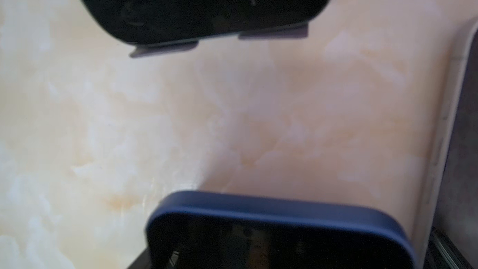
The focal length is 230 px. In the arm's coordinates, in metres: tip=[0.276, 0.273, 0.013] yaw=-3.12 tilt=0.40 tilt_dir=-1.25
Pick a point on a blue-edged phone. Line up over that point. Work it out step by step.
Blue-edged phone: at (237, 251)
Where the gripper would land: (268, 224)
Error right in the image ≈ -0.006 m
Error up in the image ≈ 0.010 m (measured in the arm's xy plane; from this camera angle, the point appears below the landing spot)
Image right, in the arm's axes = (cos(yaw), sin(yaw)) = (cos(-3.12), sin(-3.12)) = (-1.000, -0.022)
Image up, in the arm's axes = (-sin(yaw), cos(yaw)) = (0.022, -1.000)
Move = error right * image right + error up * image up = -0.006 * (-1.000, -0.022) + 0.010 * (0.022, -1.000) = (0.006, -0.010) m
New position = tip + move = (0.276, 0.273) + (0.006, -0.010) = (0.282, 0.263) m
Distance to move = sqrt(0.006^2 + (-0.010)^2) = 0.012 m
Lined up already (within 0.02 m)? 0.012 < 0.02, so yes
